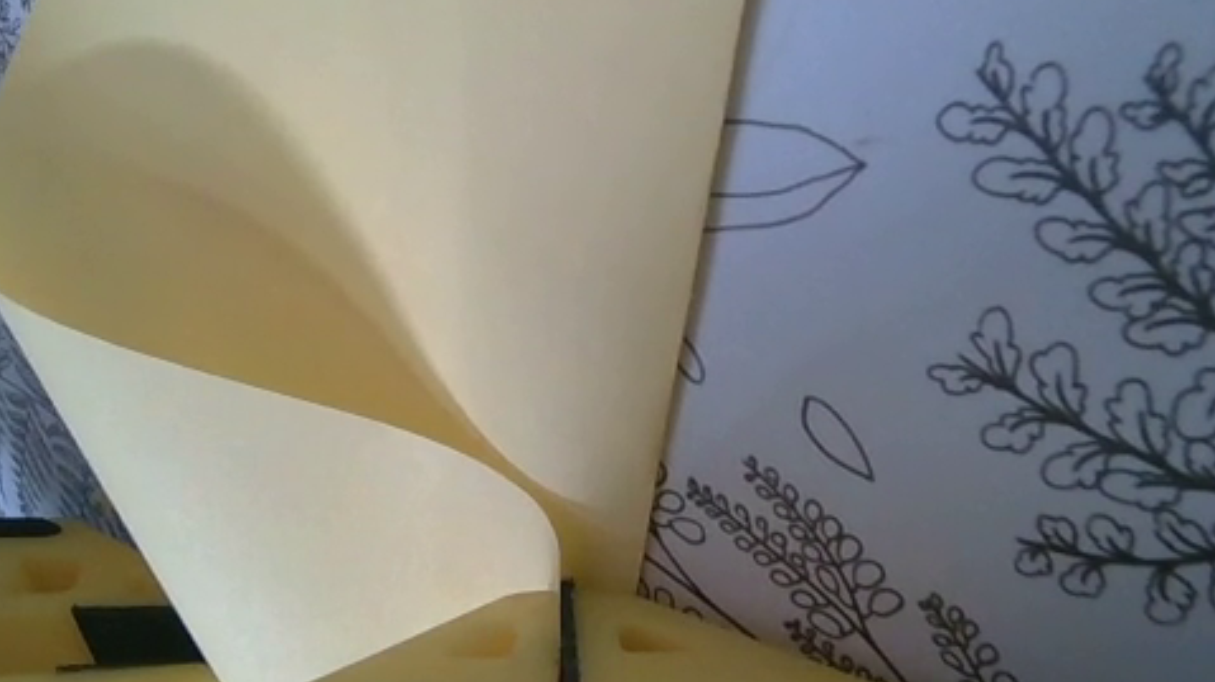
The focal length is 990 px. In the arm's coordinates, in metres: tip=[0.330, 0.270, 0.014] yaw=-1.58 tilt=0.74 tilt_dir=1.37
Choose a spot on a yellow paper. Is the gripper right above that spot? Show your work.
Yellow paper: pixel (336, 193)
Where the gripper would land: (591, 616)
Offset right in the picture ≈ -0.024 m
Offset up in the picture ≈ 0.041 m
Picture right, in the arm's axes = (cos(yaw), sin(yaw)) = (cos(-1.58), sin(-1.58)) = (-0.009, -1.000)
Picture up, in the arm's axes = (-sin(yaw), cos(yaw)) = (1.000, -0.009)
Move = offset right * picture right + offset up * picture up = -0.024 * (-0.009, -1.000) + 0.041 * (1.000, -0.009) = (0.041, 0.024) m
New position = tip + move = (0.330, 0.270) + (0.041, 0.024) = (0.371, 0.294) m
Length of the move = sqrt(0.041^2 + 0.024^2) = 0.048 m
Lined up (within 0.02 m)? 0.048 >= 0.02, so no
